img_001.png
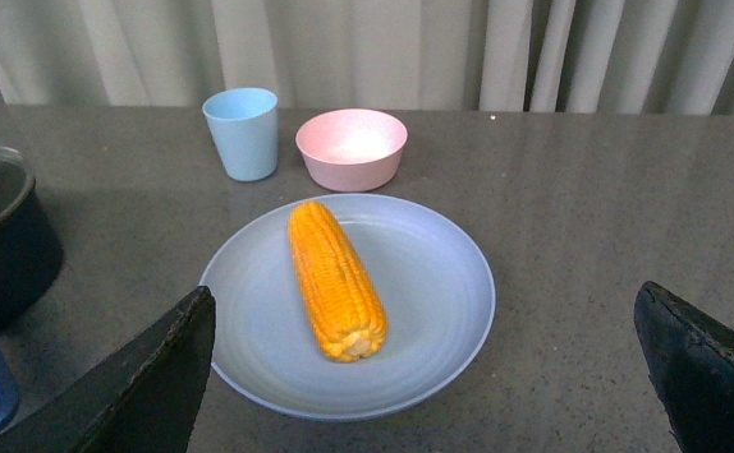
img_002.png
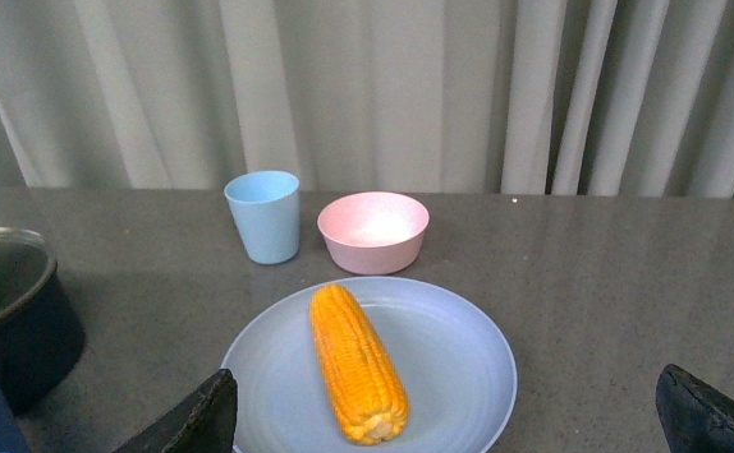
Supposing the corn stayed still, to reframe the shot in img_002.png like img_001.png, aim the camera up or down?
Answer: down
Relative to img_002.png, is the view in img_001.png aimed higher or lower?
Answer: lower
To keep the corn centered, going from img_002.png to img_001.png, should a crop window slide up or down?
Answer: up
